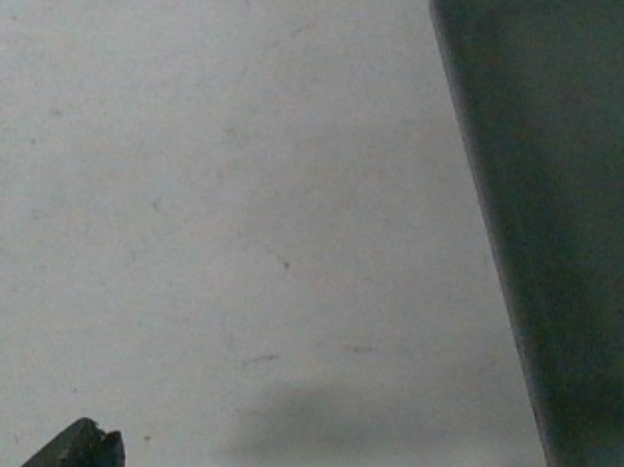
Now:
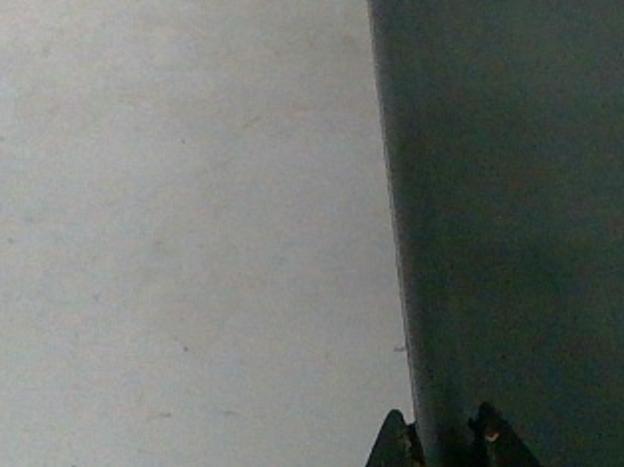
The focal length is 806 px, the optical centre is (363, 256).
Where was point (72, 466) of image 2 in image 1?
[145, 436]
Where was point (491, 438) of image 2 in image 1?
on the gripper
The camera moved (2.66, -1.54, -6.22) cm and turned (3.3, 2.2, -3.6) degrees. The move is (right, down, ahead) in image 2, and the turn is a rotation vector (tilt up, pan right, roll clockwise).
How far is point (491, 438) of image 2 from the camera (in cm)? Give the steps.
In image 1: it moves with the camera, so can't triangulate
Depth by eye ≈ 8.8 cm
